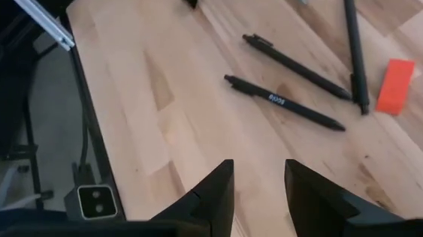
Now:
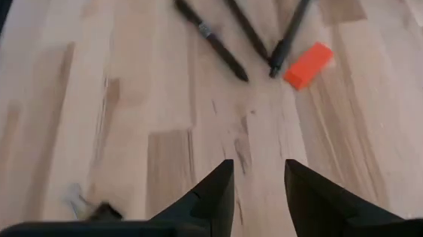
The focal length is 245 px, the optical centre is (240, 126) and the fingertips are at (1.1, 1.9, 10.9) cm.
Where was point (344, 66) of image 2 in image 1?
out of view
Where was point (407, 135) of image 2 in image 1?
out of view
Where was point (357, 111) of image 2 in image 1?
out of view
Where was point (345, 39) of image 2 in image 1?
[415, 39]
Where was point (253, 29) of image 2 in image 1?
[317, 74]
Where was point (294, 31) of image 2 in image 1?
[359, 59]
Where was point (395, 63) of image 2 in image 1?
out of view
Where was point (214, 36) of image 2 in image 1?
[289, 101]
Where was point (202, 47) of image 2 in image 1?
[281, 115]
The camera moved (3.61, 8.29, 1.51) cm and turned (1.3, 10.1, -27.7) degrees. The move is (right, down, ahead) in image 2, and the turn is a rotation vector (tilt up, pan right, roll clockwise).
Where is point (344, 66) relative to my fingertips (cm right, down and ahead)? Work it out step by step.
In image 1: out of view, so can't triangulate
Depth by eye ≈ 22.0 cm
Right of the camera ≈ 9.5 cm
Down from the camera ≈ -5.4 cm
Offset = (right, down, depth) - fingertips = (9.5, -5.4, 22.0) - (1.1, 1.9, 10.9) = (8.4, -7.3, 11.1) cm
Is that point where the fingertips would close? no
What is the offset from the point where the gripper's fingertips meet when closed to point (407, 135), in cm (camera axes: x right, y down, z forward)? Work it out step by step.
In image 1: out of view, so can't triangulate
Depth by eye ≈ 19.1 cm
Right of the camera ≈ 13.2 cm
Down from the camera ≈ 0.7 cm
Offset = (right, down, depth) - fingertips = (13.2, 0.7, 19.1) - (1.1, 1.9, 10.9) = (12.1, -1.2, 8.2) cm
Is that point where the fingertips would close? no
